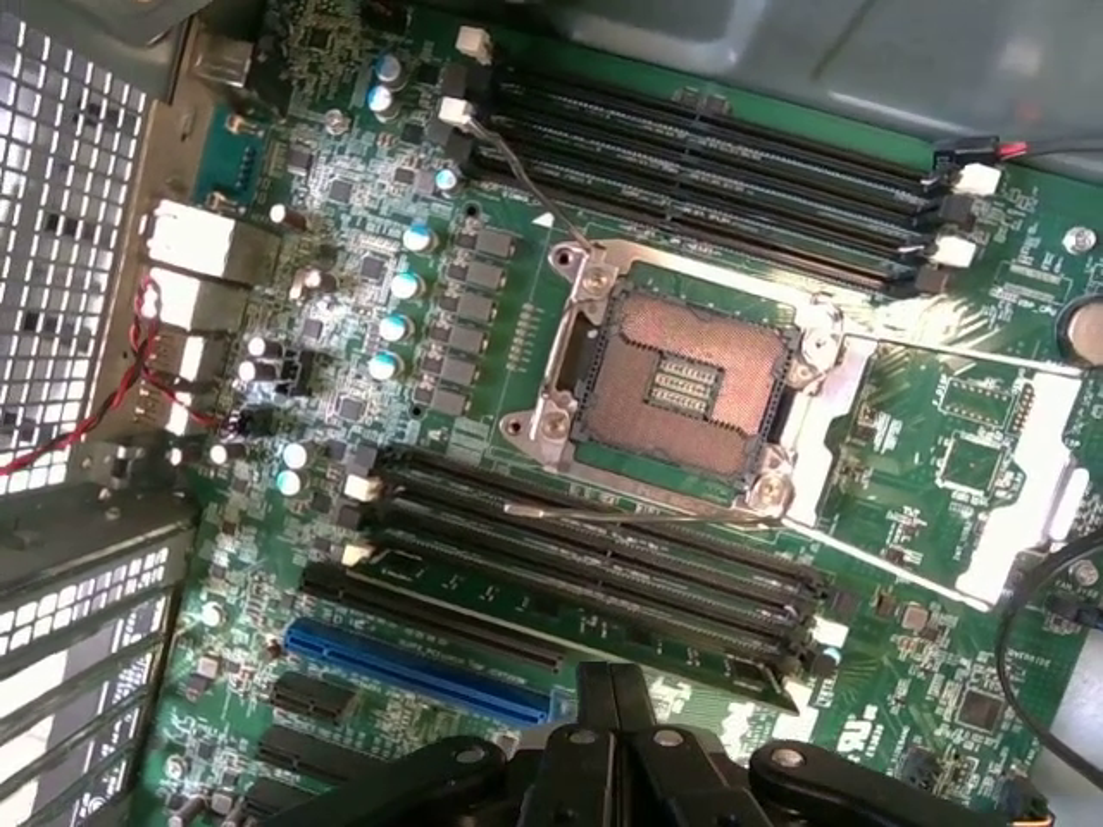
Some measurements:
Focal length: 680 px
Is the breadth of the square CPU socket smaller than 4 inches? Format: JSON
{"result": true}
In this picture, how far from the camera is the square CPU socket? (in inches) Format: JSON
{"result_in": 8.5}
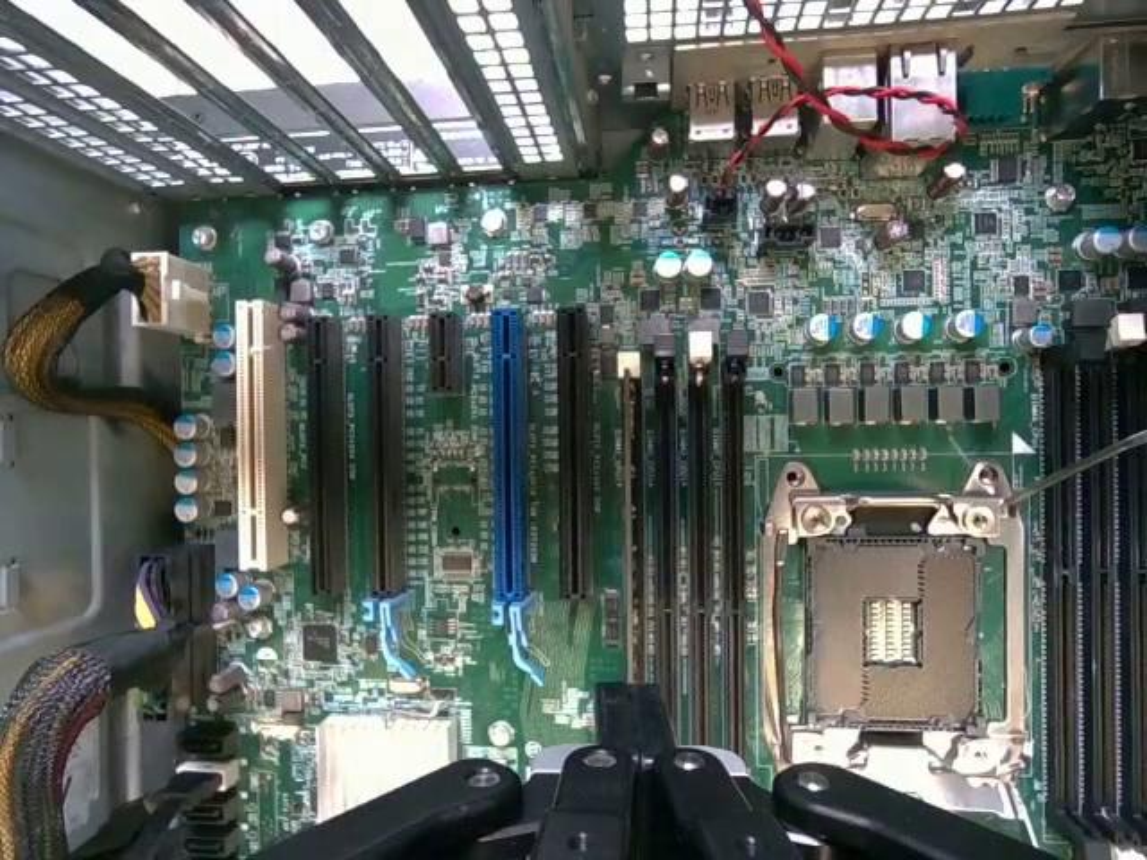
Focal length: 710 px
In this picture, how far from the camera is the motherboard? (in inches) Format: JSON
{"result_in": 8.6}
